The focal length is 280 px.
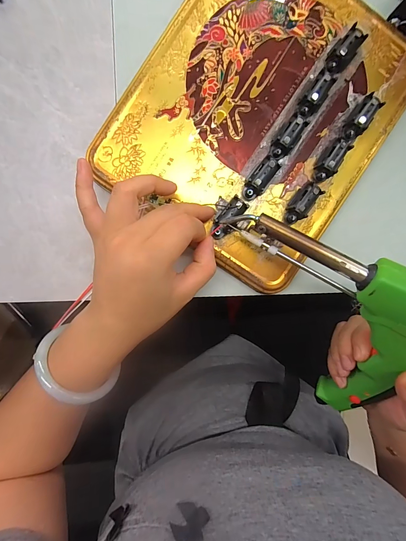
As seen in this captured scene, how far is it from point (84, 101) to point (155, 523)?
0.310 m

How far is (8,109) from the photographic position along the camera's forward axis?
0.727 feet

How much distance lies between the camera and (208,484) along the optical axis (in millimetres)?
200

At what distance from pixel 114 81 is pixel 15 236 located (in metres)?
0.150

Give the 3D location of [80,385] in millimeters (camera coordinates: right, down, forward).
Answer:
(-92, 86, 210)

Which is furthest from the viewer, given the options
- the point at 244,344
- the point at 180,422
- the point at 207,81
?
the point at 244,344

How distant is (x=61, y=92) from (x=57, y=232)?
4.38 inches

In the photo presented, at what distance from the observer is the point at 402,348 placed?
0.187m

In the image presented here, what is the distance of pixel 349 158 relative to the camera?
23.1 cm

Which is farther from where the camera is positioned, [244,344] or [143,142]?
[244,344]

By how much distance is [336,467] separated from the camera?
222 millimetres

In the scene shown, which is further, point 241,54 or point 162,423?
point 162,423

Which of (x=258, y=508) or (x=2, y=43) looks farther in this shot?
(x=2, y=43)

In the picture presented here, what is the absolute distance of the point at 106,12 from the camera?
22.3 cm

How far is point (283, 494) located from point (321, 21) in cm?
36.2

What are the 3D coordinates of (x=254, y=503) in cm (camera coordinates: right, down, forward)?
(3.6, 16.0, 19.2)

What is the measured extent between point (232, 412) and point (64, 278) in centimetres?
23.9

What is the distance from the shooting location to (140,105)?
21.6 centimetres

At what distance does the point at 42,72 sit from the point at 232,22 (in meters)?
0.155

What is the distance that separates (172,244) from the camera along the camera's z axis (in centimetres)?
16.8

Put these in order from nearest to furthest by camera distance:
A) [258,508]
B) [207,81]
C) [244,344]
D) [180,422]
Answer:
[258,508] → [207,81] → [180,422] → [244,344]

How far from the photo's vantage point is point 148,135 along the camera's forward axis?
218 mm

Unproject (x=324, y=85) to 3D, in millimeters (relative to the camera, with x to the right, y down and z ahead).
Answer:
(93, -142, 213)
